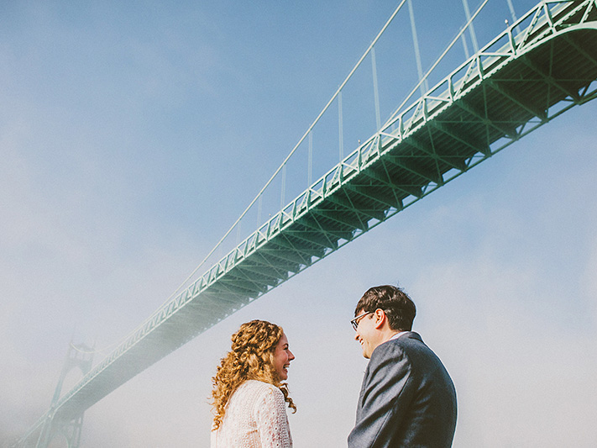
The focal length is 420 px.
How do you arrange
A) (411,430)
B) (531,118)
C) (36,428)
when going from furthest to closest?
1. (36,428)
2. (531,118)
3. (411,430)

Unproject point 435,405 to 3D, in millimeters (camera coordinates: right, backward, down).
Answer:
(514, -1573, 681)

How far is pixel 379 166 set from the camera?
1421 cm

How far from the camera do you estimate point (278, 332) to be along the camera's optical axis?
224cm

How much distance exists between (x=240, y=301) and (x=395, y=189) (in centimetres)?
1244

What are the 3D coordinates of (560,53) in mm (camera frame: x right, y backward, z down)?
(6197, -9824, -4033)

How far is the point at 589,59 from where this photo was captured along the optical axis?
9499mm

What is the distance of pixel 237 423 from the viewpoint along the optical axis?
1949 millimetres

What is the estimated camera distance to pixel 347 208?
16379mm

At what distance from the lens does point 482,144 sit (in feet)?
42.2

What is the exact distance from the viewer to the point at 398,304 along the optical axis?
6.32ft

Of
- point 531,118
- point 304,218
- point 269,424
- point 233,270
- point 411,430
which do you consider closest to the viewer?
point 411,430

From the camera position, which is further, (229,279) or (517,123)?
(229,279)

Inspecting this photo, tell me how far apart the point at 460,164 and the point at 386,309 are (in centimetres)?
1291

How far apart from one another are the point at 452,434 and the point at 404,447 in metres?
0.31

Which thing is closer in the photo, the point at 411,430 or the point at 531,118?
the point at 411,430

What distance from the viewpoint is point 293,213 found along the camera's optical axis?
57.0 feet

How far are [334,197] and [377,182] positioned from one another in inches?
66.0

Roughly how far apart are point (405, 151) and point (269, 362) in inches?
482

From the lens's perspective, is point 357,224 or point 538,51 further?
point 357,224

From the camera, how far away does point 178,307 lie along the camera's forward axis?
2571 centimetres

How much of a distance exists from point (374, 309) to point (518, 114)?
11907 millimetres

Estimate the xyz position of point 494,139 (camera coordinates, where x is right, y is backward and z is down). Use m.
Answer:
(5.92, -12.62, -2.57)
